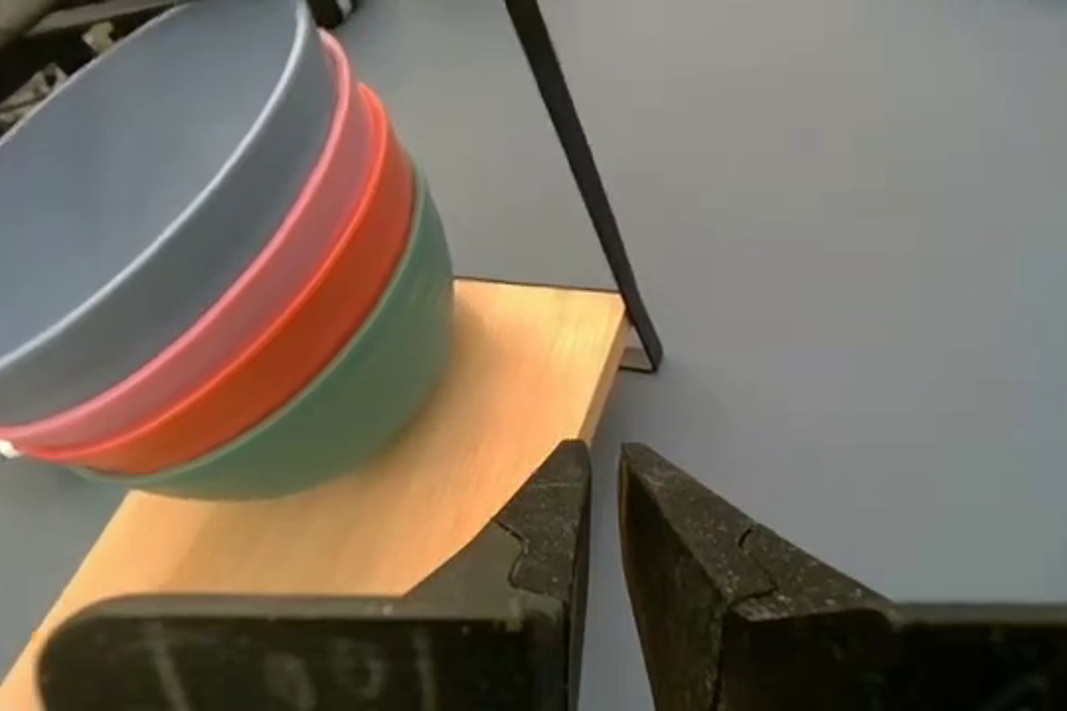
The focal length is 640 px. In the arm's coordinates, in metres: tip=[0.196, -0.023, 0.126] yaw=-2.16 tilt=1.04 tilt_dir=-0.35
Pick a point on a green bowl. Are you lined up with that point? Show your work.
Green bowl: at (350, 411)
Where the gripper would land if lowered vertically: (728, 634)
Error right in the image ≈ -0.079 m
Error up in the image ≈ 0.043 m
Image right, in the arm's axes = (cos(yaw), sin(yaw)) = (cos(-2.16), sin(-2.16)) = (-0.556, -0.831)
Image up, in the arm's axes = (-sin(yaw), cos(yaw)) = (0.831, -0.556)
Move = error right * image right + error up * image up = -0.079 * (-0.556, -0.831) + 0.043 * (0.831, -0.556) = (0.080, 0.042) m
New position = tip + move = (0.196, -0.023) + (0.080, 0.042) = (0.276, 0.019) m
Length of the move = sqrt(0.080^2 + 0.042^2) = 0.090 m
Lined up (within 0.02 m)? 0.090 >= 0.02, so no
